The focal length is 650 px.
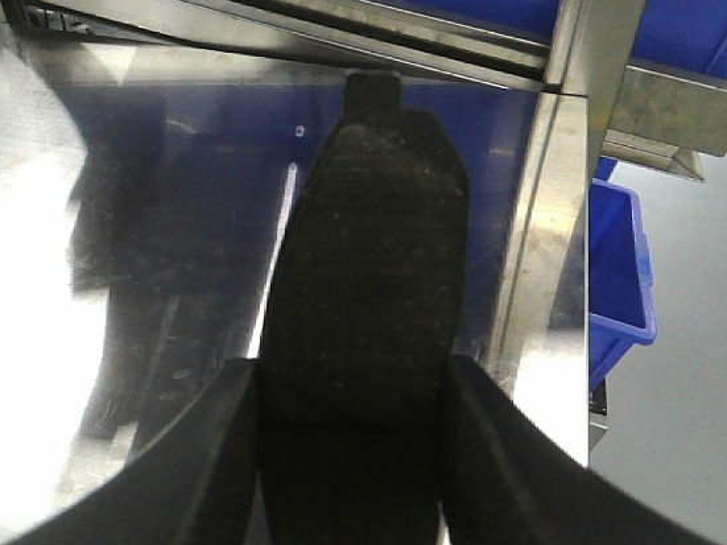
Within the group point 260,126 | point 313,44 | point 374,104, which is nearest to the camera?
point 374,104

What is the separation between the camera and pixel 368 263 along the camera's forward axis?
11.8 cm

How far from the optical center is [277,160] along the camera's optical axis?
0.510m

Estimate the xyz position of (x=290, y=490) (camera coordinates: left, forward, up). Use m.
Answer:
(0.014, 0.128, -0.042)

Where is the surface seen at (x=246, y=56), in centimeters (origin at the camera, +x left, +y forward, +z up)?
(11.6, 63.6, 21.5)

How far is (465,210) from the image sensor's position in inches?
4.59

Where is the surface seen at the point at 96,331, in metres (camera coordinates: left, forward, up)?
(0.155, 0.379, -0.034)

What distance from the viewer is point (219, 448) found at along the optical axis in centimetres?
9.1

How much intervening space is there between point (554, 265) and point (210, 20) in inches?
16.53

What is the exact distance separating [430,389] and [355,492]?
0.025 m

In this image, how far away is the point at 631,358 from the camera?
1476 millimetres

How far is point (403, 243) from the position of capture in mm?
117

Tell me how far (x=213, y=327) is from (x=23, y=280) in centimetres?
12.9

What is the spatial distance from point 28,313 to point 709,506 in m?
1.288

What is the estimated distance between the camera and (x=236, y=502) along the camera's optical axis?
101 mm

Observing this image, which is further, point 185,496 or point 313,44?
point 313,44

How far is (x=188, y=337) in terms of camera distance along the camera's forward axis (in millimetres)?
378

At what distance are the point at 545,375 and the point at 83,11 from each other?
1.916ft

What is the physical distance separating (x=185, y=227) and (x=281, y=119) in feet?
0.512

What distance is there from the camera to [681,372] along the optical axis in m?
1.456

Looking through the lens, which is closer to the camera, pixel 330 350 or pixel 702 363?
pixel 330 350

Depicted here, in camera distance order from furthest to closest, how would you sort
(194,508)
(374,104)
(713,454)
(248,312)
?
1. (713,454)
2. (248,312)
3. (374,104)
4. (194,508)

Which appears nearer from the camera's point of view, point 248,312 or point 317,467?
point 317,467
